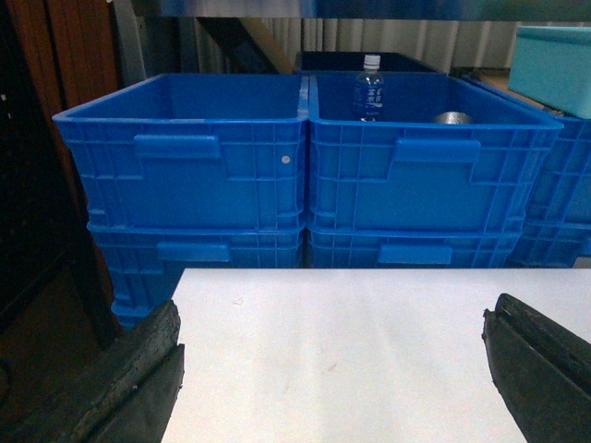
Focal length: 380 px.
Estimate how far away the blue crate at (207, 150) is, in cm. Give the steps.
Real size ≈ 29.3 cm
Edge pixels: (71, 149), (303, 152)
Size in pixels = √((303 − 71)² + (152 − 149)²) = 232 px
Depth = focal length × real size ÷ size in pixels = 380 × 29.3 ÷ 232 = 48.0 cm
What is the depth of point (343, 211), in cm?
51.8
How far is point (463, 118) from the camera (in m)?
0.654
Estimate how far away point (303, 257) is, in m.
0.576
